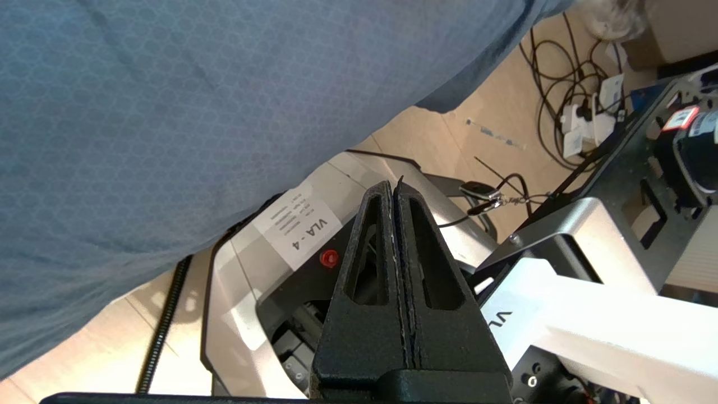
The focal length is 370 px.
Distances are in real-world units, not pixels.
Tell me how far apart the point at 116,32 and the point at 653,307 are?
1.072ft

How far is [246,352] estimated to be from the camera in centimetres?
51.1

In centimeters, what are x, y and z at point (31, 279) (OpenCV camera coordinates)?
(-16.6, 3.5, 18.3)

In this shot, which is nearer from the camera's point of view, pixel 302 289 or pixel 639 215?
pixel 639 215

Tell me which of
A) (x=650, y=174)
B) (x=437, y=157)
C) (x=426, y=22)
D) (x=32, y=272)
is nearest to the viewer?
(x=32, y=272)

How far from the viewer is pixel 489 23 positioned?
0.30m

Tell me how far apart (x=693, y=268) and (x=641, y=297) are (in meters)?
0.93

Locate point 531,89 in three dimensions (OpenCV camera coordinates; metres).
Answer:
(0.484, -0.339, 1.028)

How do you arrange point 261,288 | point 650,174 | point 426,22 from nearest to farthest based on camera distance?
point 426,22 < point 650,174 < point 261,288

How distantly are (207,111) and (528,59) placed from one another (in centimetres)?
105.5

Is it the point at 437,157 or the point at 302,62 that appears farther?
the point at 437,157

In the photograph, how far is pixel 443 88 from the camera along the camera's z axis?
452 millimetres

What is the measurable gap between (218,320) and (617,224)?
48.6cm

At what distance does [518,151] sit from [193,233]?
971mm

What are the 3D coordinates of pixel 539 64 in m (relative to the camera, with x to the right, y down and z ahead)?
(0.512, -0.413, 1.036)

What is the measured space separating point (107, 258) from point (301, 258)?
0.34m

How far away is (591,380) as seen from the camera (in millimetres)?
334

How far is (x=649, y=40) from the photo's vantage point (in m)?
1.11

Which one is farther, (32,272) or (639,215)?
(639,215)

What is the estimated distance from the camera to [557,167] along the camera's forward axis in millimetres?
1092

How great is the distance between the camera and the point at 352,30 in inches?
9.05

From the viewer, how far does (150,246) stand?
0.22 meters

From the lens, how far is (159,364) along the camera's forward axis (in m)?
0.68
